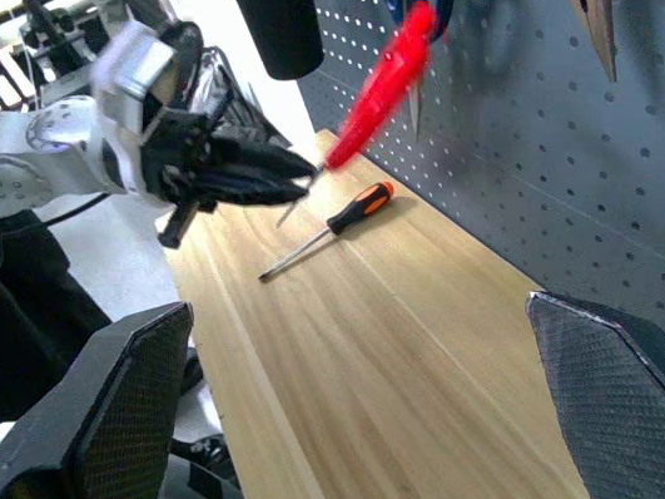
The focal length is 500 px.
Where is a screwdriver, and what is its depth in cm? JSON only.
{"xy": [375, 197], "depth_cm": 54.8}
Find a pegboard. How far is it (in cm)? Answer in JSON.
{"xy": [557, 163], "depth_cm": 33.7}
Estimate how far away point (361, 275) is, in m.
0.49
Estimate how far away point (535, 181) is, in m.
0.37
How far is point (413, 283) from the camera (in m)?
0.46
